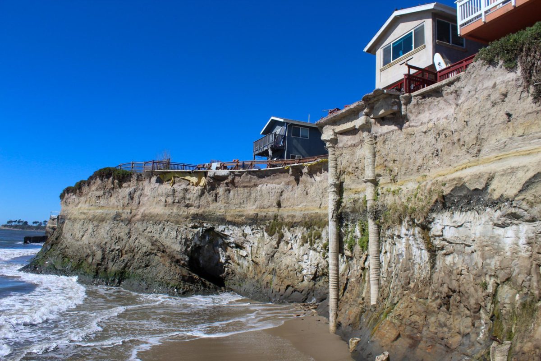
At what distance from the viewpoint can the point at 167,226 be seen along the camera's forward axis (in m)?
24.2

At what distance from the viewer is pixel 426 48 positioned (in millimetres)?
16156

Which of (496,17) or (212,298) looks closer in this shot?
(496,17)

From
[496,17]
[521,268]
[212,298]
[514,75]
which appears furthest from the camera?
[212,298]

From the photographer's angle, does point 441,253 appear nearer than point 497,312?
No

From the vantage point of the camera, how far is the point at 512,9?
34.0 ft

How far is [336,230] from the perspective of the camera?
14.6 metres

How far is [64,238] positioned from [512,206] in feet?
103

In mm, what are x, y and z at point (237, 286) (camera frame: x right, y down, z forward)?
(-1943, 6310, 22125)

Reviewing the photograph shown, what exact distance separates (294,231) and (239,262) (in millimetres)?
4546

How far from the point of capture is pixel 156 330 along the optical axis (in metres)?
14.0

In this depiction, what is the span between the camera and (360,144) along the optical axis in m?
14.4

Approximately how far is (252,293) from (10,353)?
11.7 meters

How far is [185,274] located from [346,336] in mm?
12762

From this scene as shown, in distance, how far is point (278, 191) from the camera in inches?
884

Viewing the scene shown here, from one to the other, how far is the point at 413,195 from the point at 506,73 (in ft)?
13.3

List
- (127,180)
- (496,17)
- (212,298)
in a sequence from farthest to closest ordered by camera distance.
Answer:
(127,180) > (212,298) > (496,17)

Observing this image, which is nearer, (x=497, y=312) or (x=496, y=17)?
(x=497, y=312)

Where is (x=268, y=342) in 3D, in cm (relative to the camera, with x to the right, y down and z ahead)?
(-7, 540, 1245)

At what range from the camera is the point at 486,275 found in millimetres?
8047

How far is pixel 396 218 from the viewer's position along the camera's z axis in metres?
11.7

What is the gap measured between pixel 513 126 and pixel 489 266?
3.18 m

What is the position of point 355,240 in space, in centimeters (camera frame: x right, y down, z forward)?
(315, 222, 1385)
